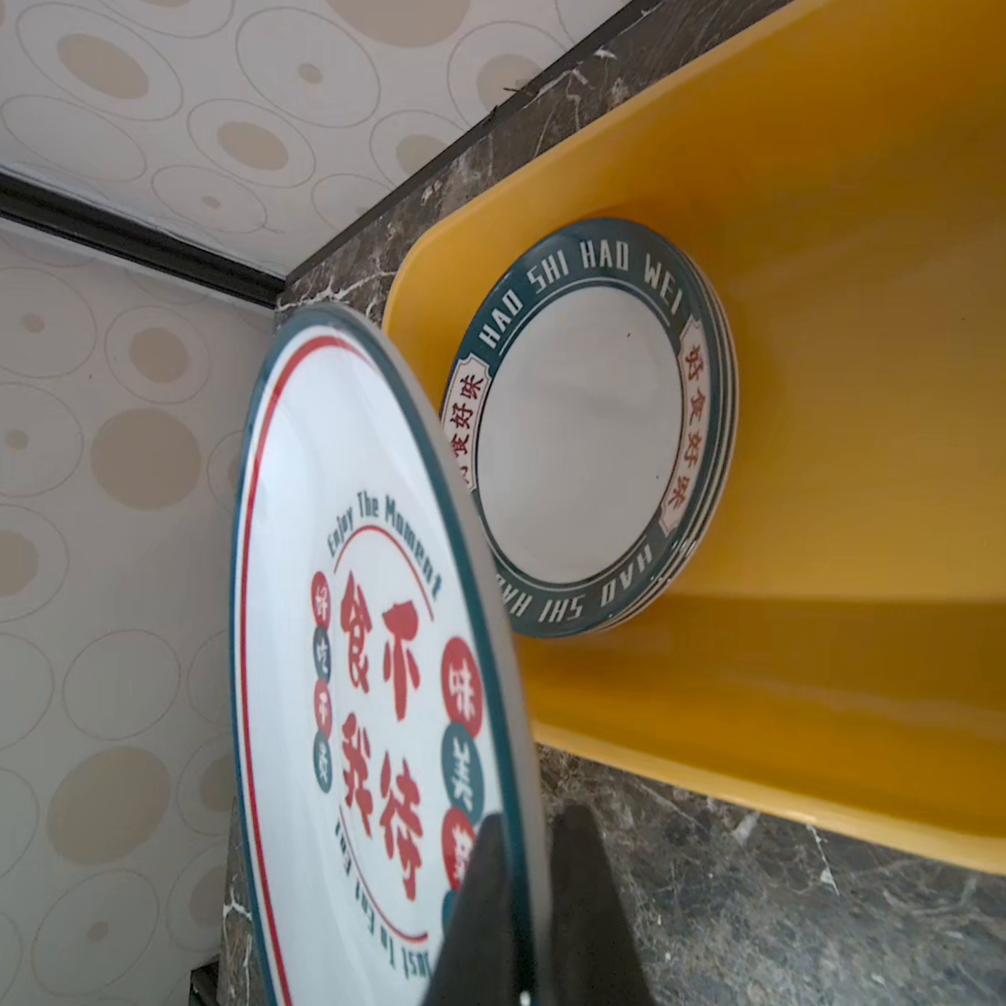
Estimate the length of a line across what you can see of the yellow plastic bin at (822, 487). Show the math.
True span ≈ 24.7 cm
Edge pixels: (786, 7), (849, 835)
Span in the image = √((849 - 786)² + (835 - 7)²) = 830 px
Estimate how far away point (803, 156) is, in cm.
25.8
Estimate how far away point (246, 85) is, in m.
0.480
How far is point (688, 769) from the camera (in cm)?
20.4
